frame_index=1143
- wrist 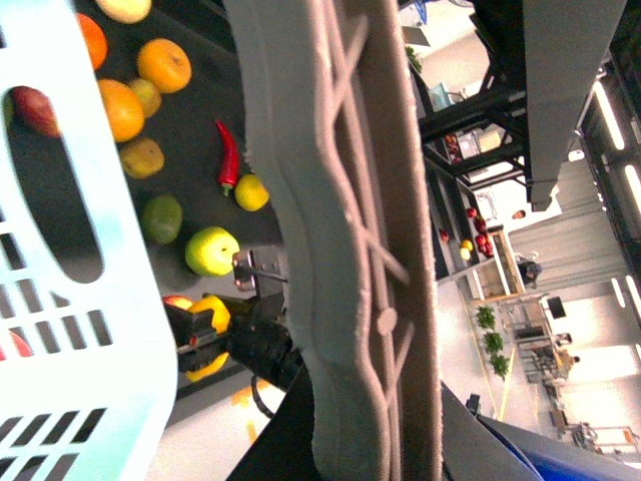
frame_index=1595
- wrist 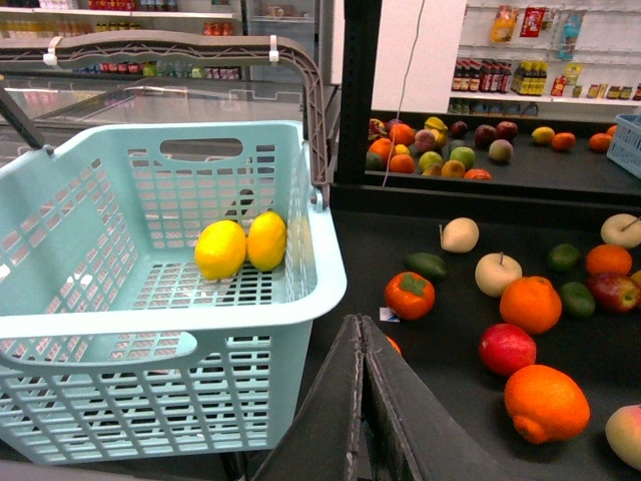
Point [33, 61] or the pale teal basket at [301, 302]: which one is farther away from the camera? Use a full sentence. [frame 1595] Ranking point [33, 61] and the pale teal basket at [301, 302] by depth, the farther comes out as point [33, 61].
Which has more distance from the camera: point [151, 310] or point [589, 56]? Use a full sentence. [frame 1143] Out of point [589, 56] and point [151, 310], the one further from the camera is point [589, 56].
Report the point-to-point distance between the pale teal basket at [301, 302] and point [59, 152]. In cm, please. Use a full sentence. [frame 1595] The distance from the pale teal basket at [301, 302] to point [59, 152] is 35.6 cm.
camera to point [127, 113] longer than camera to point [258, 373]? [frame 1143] Yep.
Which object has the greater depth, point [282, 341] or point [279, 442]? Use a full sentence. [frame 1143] In terms of distance to the camera, between point [282, 341] and point [279, 442] the larger belongs to point [282, 341].
